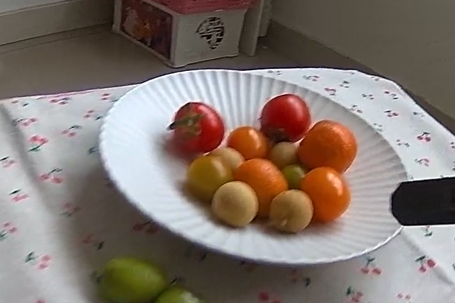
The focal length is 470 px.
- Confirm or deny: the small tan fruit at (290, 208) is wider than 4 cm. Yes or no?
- No
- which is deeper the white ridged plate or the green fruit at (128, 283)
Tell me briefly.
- The white ridged plate, I'd say.
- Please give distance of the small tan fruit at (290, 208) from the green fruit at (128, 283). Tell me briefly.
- My estimate is 10.2 cm.
